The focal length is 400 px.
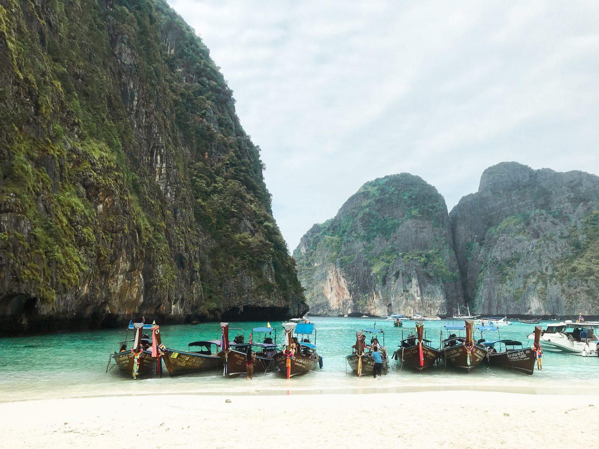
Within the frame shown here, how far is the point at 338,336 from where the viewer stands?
144ft

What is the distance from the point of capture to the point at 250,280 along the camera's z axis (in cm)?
6212

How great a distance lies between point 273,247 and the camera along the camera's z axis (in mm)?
70812

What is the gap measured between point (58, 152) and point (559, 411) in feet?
102

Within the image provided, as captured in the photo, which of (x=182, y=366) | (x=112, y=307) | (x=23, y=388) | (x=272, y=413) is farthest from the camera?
(x=112, y=307)

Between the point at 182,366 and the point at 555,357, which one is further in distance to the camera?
the point at 555,357

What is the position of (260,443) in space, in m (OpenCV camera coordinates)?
(-0.71, 3.98, 7.29)

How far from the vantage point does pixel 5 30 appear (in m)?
25.2

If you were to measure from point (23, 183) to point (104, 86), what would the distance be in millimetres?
20872

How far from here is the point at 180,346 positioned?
85.2 feet

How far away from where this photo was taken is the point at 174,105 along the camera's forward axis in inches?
2571

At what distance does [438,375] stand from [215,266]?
47029mm

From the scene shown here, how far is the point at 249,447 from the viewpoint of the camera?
23.1 feet

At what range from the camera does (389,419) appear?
9.29m

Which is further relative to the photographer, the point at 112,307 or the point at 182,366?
the point at 112,307

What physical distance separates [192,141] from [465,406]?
62.9 metres

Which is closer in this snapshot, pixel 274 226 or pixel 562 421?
pixel 562 421

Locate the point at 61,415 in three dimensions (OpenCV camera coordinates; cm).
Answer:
(-563, 451, 948)

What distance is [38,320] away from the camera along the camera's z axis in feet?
86.6

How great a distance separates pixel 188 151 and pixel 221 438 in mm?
62494

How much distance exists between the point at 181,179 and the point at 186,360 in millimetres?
42709

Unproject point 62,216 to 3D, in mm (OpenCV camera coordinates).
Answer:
(-15880, -561, 26844)

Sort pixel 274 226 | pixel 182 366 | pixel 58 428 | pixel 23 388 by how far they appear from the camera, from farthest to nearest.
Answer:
pixel 274 226
pixel 182 366
pixel 23 388
pixel 58 428
